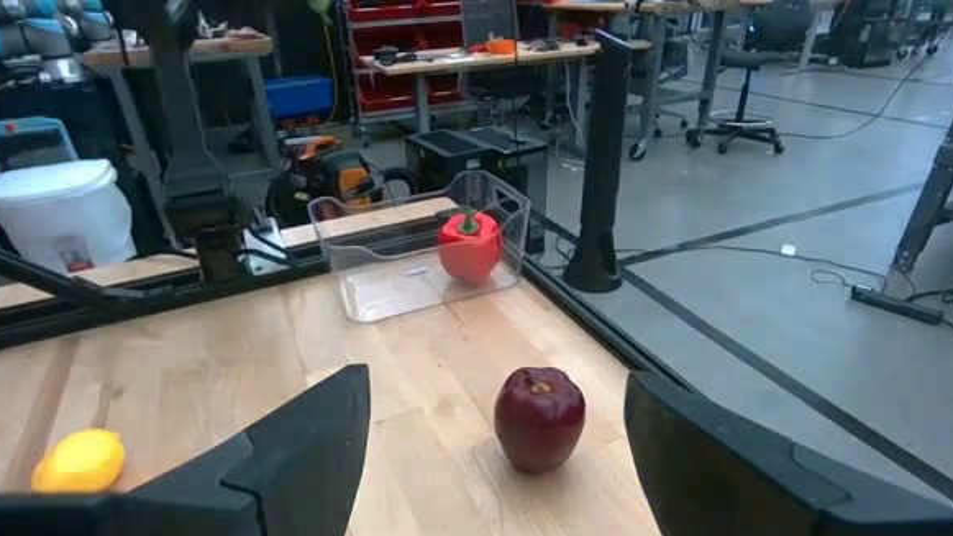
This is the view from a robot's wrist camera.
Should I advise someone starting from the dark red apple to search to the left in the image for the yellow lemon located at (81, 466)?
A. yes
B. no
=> A. yes
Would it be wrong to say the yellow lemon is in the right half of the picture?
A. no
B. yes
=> B. yes
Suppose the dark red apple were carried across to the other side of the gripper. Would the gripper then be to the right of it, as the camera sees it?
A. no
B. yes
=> B. yes
